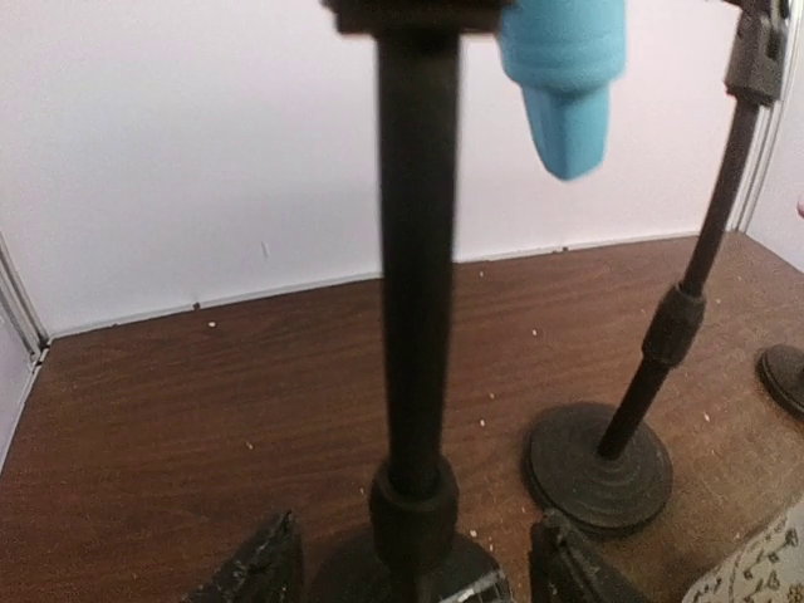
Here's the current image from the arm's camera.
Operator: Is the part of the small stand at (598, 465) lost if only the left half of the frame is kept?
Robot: yes
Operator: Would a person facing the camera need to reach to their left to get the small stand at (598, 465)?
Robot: yes
